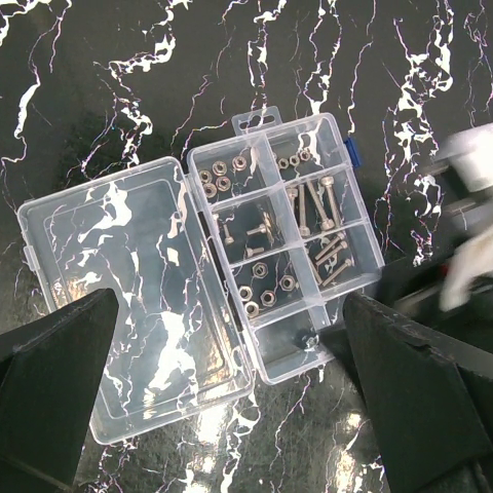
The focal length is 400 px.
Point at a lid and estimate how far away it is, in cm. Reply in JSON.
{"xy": [123, 231], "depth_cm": 33.8}
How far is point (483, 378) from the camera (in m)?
0.071
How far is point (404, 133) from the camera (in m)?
0.401
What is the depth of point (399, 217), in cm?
39.3
